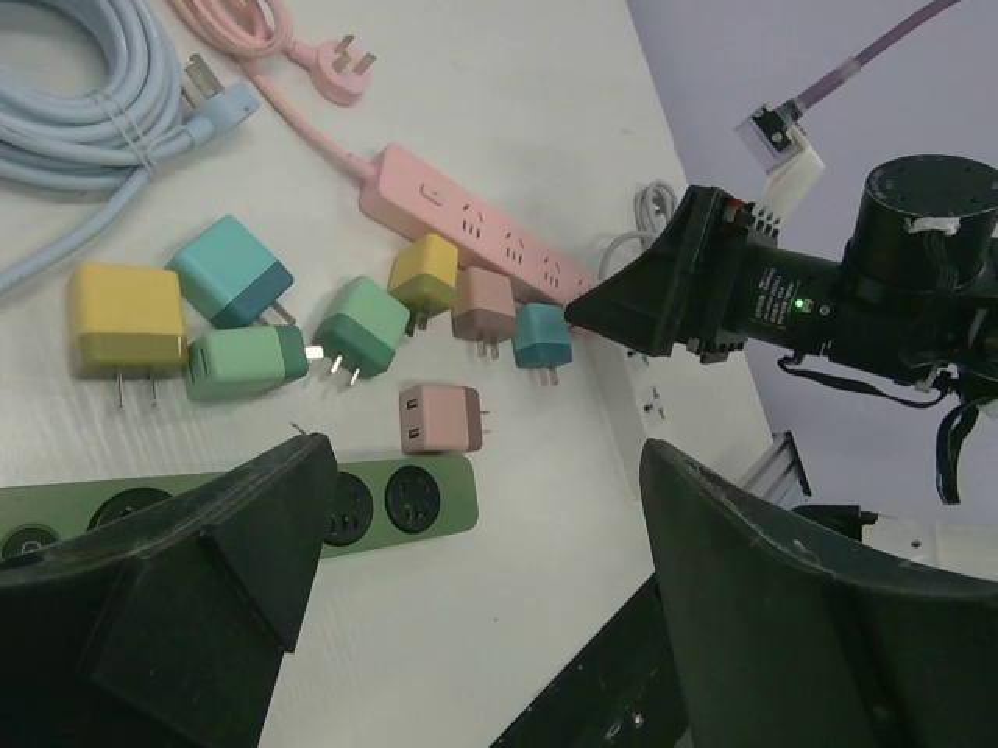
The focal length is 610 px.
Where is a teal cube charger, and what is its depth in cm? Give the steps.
Pixel: (362, 328)
Opposite edges: (334, 369), (388, 295)
Span in pixels = √((388 - 334)² + (369 - 295)²) = 92 px
Actual span ≈ 5.3 cm
Distance from the camera = focal length · actual span / span in pixels = 610 · 5.3 / 92 = 35.1 cm
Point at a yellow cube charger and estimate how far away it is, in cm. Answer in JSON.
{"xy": [127, 310], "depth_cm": 25.5}
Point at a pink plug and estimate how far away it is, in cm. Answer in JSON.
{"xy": [340, 77], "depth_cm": 38.2}
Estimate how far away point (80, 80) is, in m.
0.28
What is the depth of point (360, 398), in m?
0.36
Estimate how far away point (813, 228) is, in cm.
72.9
